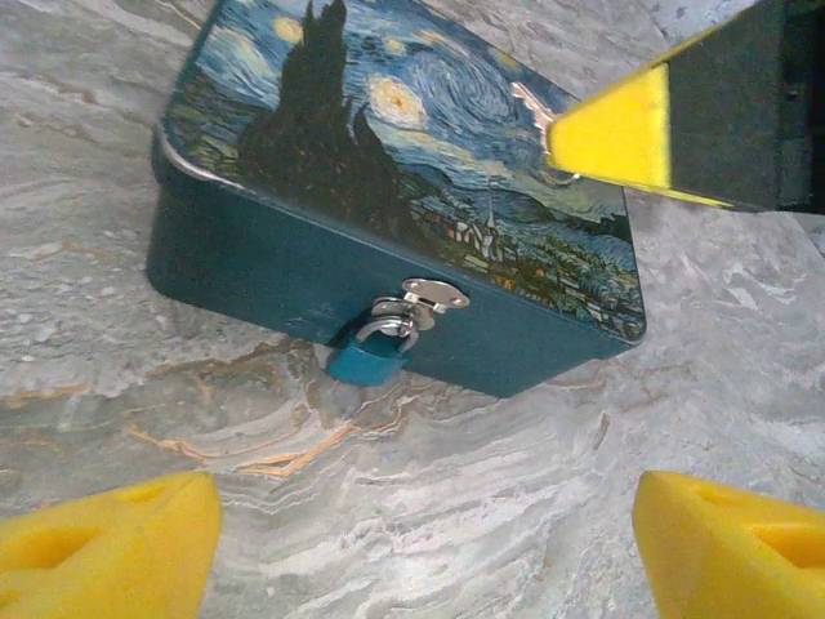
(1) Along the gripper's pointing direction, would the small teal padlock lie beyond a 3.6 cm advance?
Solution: yes
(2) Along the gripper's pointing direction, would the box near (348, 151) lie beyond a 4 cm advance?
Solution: yes
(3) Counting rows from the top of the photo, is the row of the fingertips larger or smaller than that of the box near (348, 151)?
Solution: larger
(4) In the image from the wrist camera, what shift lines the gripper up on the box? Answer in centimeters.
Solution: left by 2.3 / up by 5.0
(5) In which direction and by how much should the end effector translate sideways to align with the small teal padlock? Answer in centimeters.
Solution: left by 1.8
